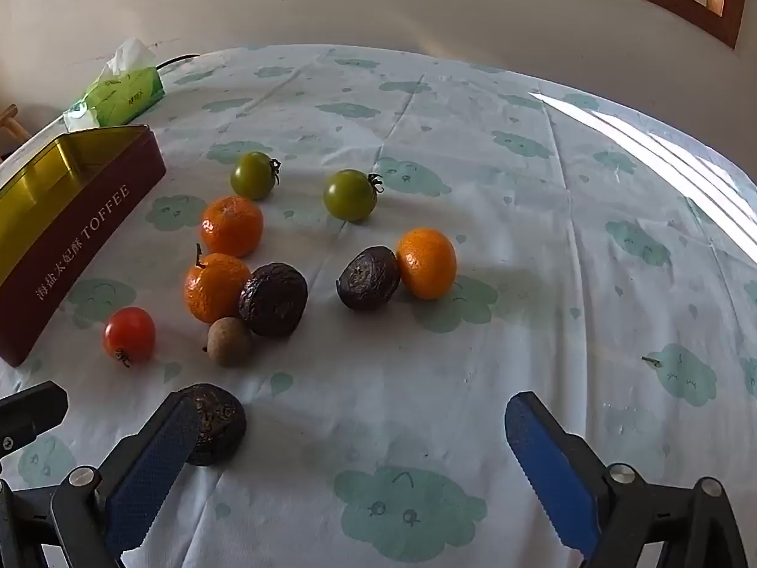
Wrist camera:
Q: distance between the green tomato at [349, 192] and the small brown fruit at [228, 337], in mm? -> 122 mm
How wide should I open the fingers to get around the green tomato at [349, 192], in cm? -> 3.6 cm
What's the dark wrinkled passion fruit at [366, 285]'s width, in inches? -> 1.5 in
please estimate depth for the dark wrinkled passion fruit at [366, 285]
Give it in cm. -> 19.6 cm
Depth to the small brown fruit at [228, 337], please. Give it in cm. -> 17.8 cm
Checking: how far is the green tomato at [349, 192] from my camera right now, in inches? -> 9.4 in
